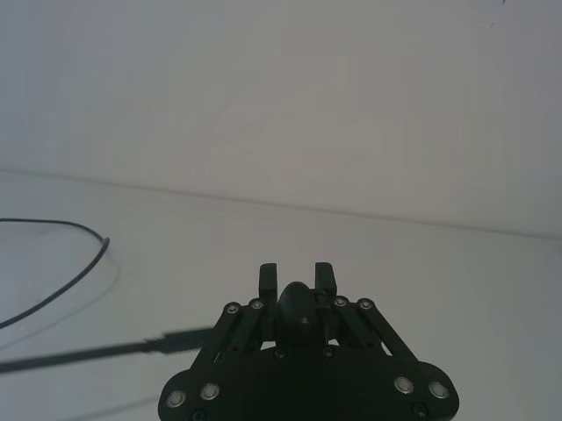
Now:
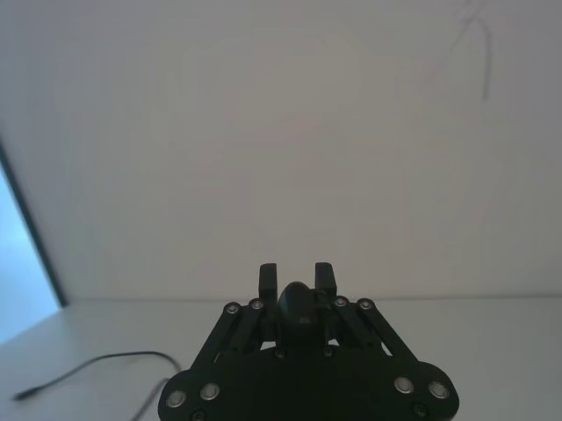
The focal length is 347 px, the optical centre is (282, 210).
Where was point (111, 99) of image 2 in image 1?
out of view
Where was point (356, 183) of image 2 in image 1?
[336, 74]
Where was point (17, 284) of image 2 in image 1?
out of view
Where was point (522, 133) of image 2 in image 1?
[528, 51]
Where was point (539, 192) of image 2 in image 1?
[520, 123]
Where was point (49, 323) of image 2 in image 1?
out of view
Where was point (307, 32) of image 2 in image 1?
out of view
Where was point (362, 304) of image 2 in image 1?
on the gripper
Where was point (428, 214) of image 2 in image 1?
[404, 126]
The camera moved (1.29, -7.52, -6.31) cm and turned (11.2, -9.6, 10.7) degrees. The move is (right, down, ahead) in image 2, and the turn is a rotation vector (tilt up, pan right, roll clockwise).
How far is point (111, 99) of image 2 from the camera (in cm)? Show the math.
In image 1: out of view, so can't triangulate
Estimated depth ≈ 66.3 cm
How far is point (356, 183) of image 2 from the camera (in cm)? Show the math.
In image 1: (336, 74)
Lens distortion: small
Corrected for the turn = (336, 74) rotated by (-11.2, 9.6, -10.7) degrees = (373, 131)
Parallax in y = 131 - 183 = -52 px
Pixels from centre = 131 - 210 = -79 px
Depth = (focal length · move down - pixels from centre · move ahead) / parallax = (347 · (-7.52) - (-79) · (-6.31)) / (-52) = (-2609.44 - 498.49) / (-52) = -3107.93 / (-52) = 59.8 cm
